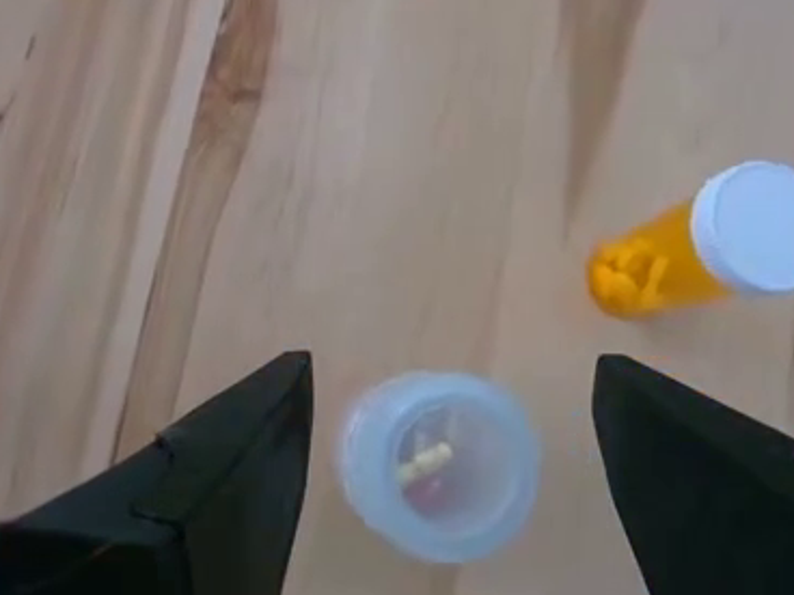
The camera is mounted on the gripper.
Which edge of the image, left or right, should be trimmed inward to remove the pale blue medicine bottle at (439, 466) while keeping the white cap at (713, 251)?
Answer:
left
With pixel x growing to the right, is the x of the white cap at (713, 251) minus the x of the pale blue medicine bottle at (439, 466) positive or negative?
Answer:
positive
